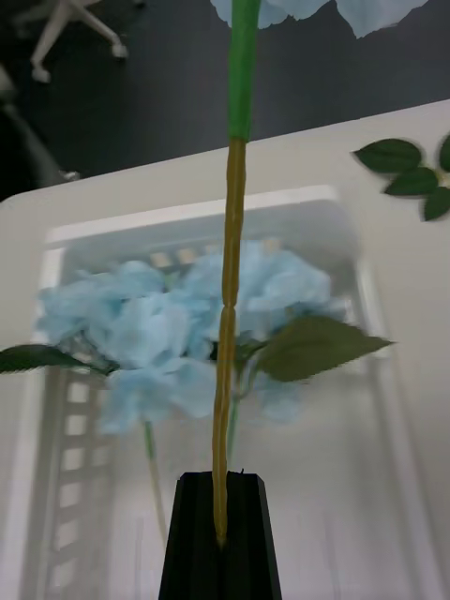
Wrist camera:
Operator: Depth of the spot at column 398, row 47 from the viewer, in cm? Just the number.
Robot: 149.4
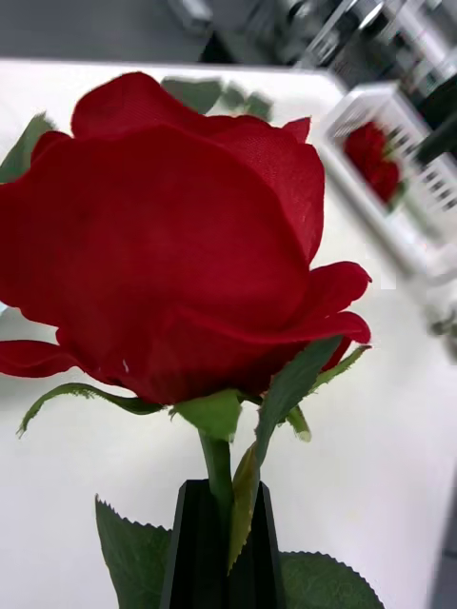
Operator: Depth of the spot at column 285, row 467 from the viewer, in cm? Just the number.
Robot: 36.1
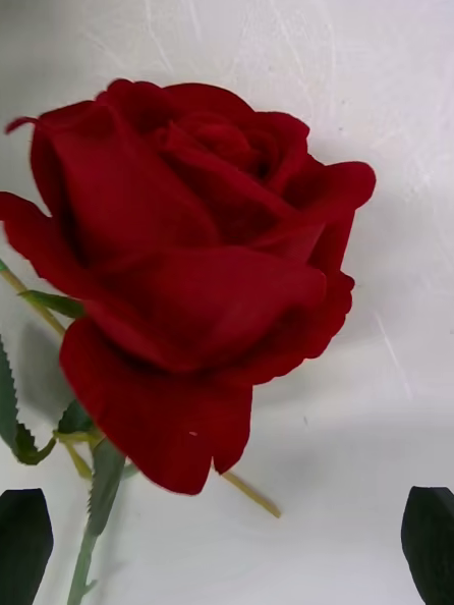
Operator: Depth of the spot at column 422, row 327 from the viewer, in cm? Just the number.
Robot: 13.2
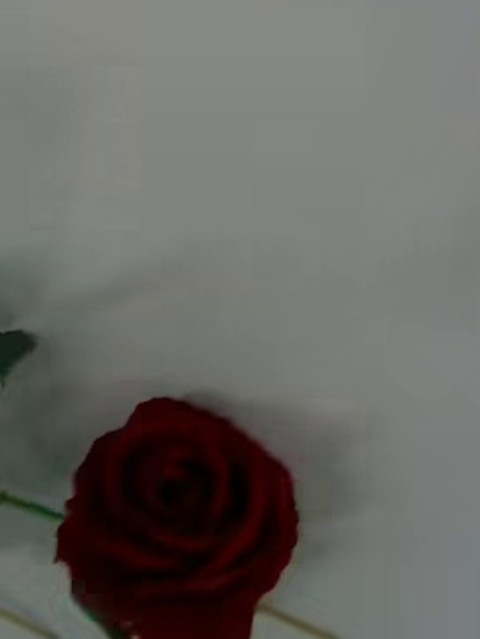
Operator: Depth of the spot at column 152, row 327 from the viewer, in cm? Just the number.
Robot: 26.0
